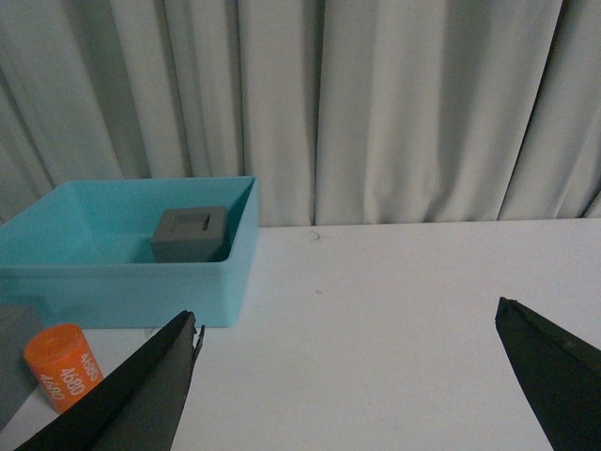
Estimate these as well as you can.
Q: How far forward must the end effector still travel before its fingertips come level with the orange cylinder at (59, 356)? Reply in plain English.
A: Looking down the gripper's axis, the fingertips are behind the orange cylinder at (59, 356) by 15.2 cm.
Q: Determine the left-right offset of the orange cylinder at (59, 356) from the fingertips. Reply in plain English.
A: The off-center distance of the orange cylinder at (59, 356) from the gripper centerline is 22.3 cm left.
